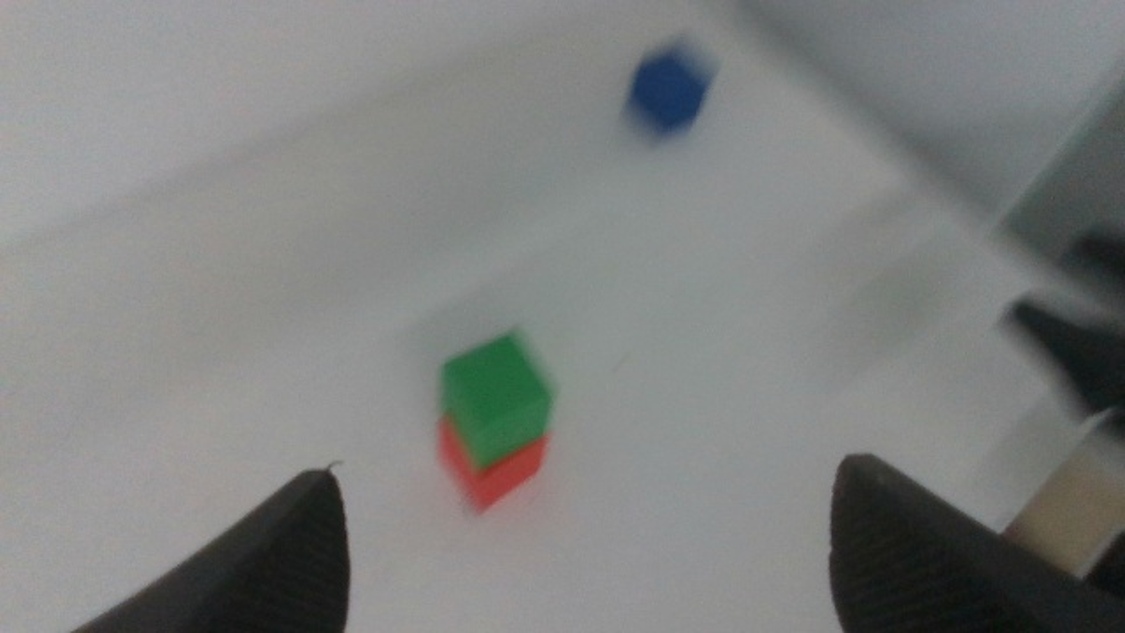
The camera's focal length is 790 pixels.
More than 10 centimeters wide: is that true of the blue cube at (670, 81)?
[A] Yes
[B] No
B
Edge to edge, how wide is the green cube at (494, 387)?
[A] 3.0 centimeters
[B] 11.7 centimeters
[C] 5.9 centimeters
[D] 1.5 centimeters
C
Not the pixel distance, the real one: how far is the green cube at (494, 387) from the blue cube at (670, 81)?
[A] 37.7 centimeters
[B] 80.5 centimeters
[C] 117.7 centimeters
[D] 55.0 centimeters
A
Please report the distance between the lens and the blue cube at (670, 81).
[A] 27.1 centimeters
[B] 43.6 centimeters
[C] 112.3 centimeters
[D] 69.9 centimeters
D
